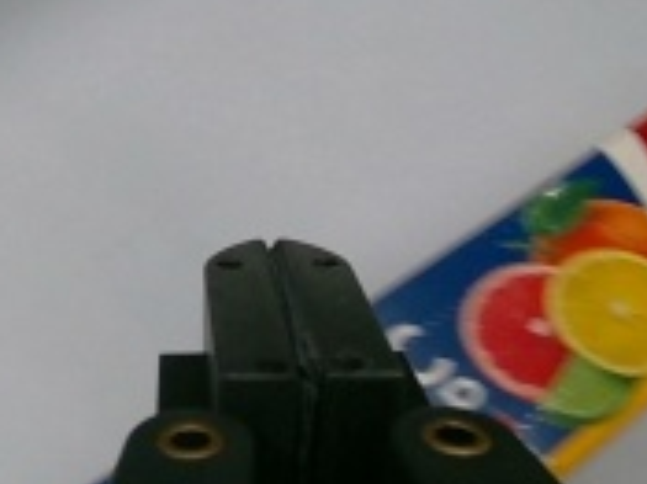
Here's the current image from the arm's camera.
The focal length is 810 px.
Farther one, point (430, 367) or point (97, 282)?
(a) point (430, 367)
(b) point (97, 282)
b
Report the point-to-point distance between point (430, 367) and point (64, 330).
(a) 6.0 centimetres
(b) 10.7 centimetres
b
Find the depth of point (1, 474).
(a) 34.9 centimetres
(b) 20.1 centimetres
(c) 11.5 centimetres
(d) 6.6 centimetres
b
